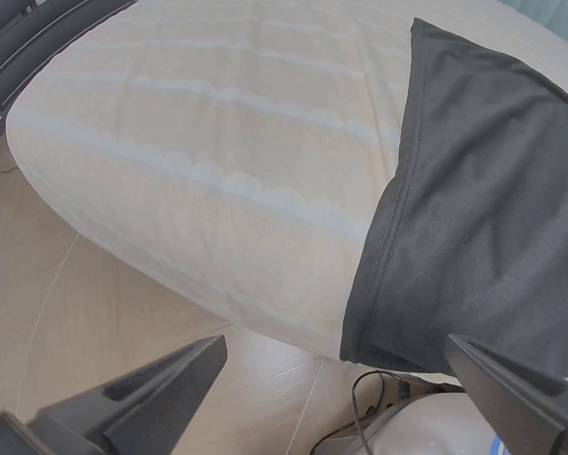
(1) camera to pixel (310,175) distance pls
Solution: Around 0.15 m
(2) 0.5 m: is pixel (316,44) farther than that from the camera?
Solution: No
(3) What's the distance from my viewpoint to pixel (539,327)?
Solution: Around 0.09 m
